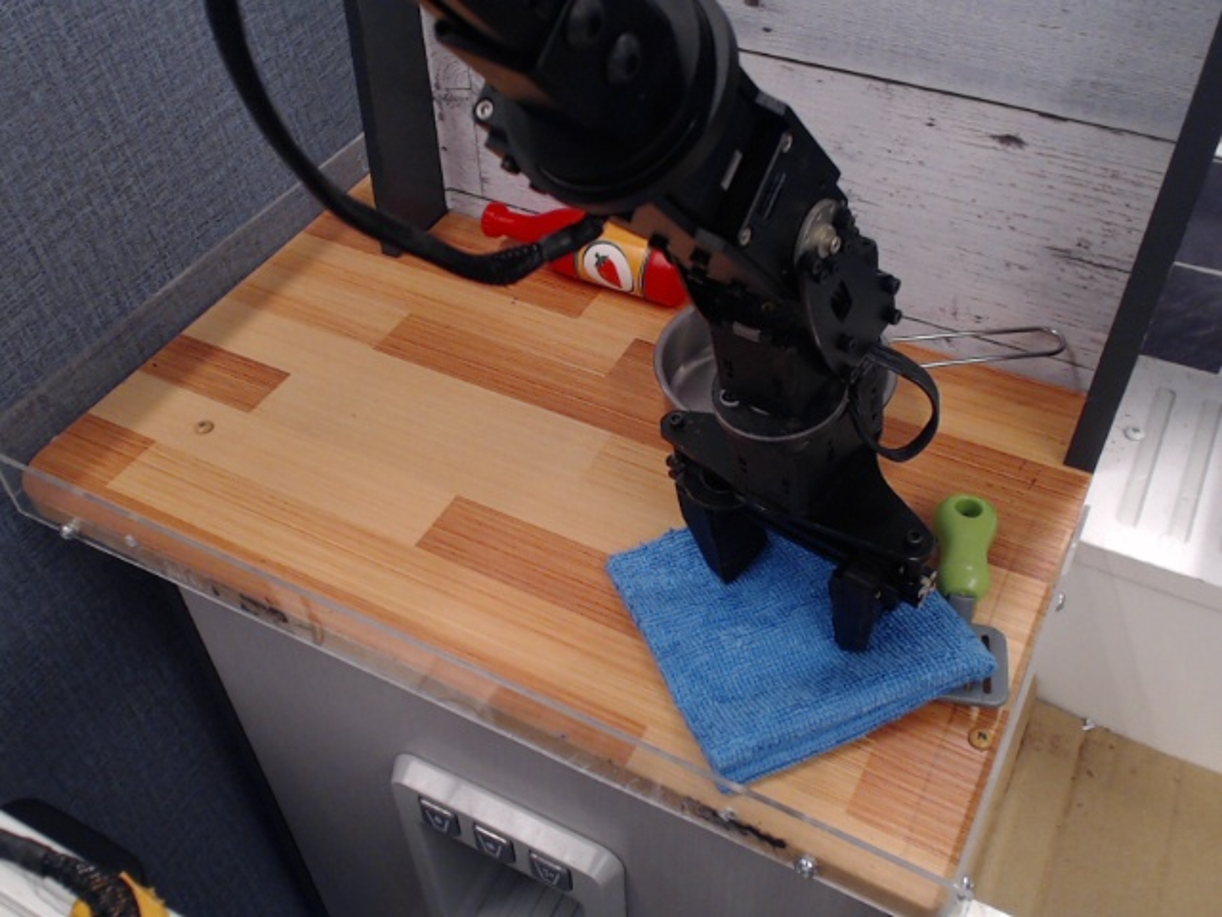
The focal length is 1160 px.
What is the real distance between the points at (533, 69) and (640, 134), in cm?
3.0
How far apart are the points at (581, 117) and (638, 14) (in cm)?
2.0
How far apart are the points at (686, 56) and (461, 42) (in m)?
0.041
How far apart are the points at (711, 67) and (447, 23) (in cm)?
4.9
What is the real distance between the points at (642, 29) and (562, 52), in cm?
2.0
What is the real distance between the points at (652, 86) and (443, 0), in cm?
4.1
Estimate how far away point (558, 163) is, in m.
0.219
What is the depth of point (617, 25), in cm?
19.7
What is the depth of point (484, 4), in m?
0.180
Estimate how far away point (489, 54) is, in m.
0.193
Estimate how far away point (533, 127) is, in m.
0.223
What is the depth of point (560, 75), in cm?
19.2
